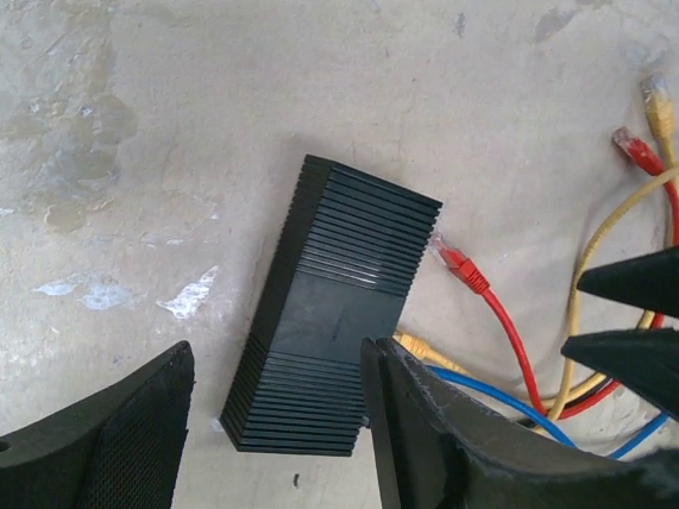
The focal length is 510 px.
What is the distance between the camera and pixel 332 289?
0.770 ft

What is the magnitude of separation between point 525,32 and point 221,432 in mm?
269

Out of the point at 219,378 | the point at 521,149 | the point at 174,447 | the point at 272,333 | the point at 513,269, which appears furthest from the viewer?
the point at 513,269

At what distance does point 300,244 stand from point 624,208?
0.789 ft

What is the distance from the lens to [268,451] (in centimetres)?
23.9

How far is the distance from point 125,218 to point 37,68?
6.4 cm

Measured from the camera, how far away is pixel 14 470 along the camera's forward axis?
56 millimetres

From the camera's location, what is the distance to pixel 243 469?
26.8 cm

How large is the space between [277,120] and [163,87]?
2.02 inches

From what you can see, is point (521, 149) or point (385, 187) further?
point (521, 149)

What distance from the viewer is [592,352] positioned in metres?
0.245

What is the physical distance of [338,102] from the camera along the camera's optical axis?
0.797 ft

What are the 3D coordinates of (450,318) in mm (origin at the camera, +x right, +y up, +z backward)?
(66, -39, -312)

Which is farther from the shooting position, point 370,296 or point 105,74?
point 370,296

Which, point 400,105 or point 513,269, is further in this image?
point 513,269

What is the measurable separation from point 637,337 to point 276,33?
0.208m

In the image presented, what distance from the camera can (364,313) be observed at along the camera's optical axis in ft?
0.810

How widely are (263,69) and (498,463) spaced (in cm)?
19.7

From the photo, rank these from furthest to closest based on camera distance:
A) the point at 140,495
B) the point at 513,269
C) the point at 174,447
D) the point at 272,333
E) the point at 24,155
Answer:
the point at 513,269, the point at 272,333, the point at 24,155, the point at 174,447, the point at 140,495

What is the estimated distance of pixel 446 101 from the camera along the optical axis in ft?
0.893

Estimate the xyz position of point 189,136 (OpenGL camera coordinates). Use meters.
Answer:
(-0.064, 0.050, -0.214)

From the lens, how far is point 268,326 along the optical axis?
23.2cm

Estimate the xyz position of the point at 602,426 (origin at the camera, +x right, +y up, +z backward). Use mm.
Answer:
(214, -140, -422)
